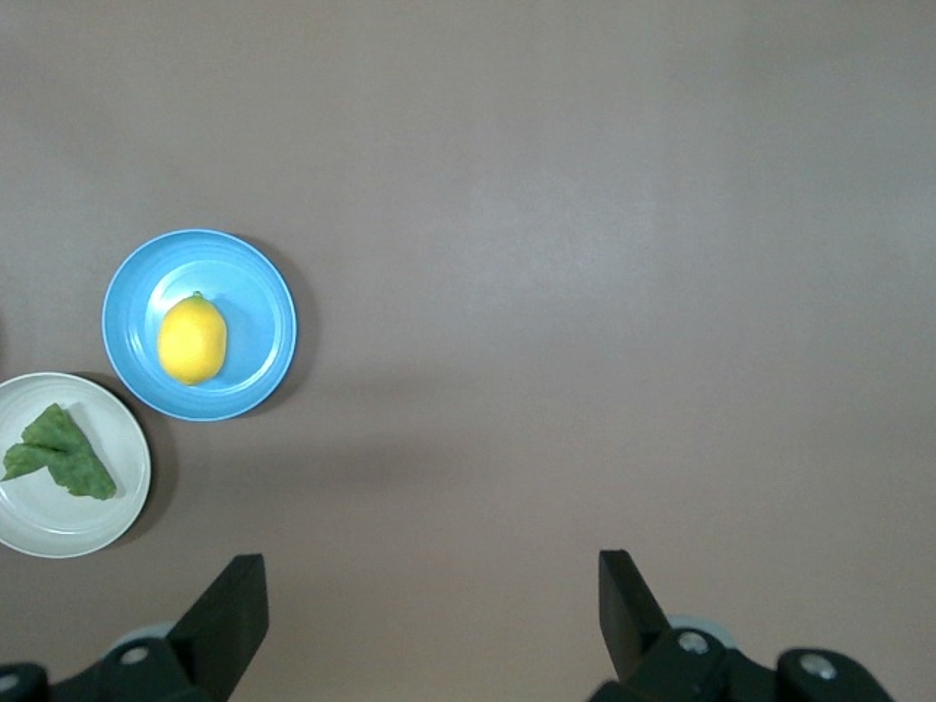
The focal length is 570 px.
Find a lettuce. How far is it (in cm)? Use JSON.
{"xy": [59, 452], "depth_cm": 58.6}
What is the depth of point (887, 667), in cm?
65.5
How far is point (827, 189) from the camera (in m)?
0.60
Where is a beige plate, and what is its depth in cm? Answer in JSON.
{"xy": [59, 528], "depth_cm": 60.4}
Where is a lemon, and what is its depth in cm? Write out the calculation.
Location: (192, 340)
Opposite edges: (191, 297), (191, 385)
Size in pixels = 385 - 297 = 88 px
True size ≈ 8.7 cm
Depth = focal length * true size / size in pixels = 570 * 8.7 / 88 = 56.4 cm
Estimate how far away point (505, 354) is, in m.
0.61
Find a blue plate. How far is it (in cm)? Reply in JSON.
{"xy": [256, 291], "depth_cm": 59.4}
